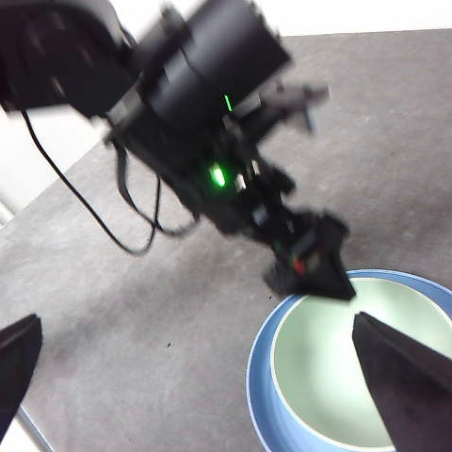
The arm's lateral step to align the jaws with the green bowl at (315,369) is 101 mm to the right.
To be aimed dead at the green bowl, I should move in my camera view down.
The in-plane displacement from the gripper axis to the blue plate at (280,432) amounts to 68 mm to the right and 215 mm down.
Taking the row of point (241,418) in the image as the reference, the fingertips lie above it.
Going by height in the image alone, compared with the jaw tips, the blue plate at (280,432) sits lower.
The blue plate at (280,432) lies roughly 278 mm from the fingertips.
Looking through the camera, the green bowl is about 366 mm away.
